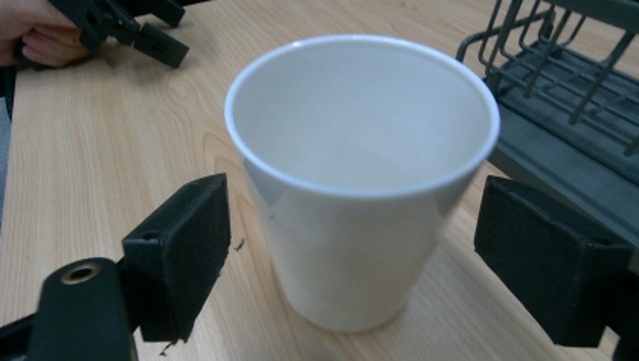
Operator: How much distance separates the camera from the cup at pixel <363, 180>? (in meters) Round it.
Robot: 0.15 metres.
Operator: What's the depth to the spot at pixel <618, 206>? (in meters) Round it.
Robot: 0.17 metres.
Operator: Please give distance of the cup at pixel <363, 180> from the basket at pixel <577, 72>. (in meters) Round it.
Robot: 0.16 metres.
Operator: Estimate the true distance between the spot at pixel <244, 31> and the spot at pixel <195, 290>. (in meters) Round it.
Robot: 0.34 metres.
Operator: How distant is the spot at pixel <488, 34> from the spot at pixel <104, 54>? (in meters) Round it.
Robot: 0.35 metres.
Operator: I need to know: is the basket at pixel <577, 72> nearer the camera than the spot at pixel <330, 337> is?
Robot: No.
